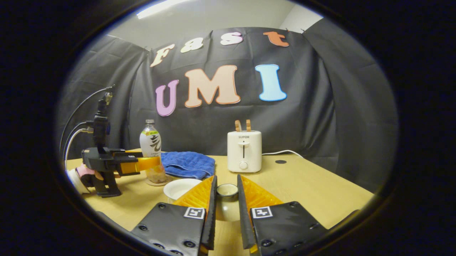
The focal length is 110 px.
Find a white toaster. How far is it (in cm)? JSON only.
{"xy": [244, 140], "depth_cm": 40.1}
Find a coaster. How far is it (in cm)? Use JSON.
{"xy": [149, 182], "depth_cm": 26.4}
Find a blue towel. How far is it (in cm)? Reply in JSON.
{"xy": [187, 164], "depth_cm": 40.3}
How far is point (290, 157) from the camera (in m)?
0.569
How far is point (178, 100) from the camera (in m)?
0.758
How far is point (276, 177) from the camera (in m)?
0.347
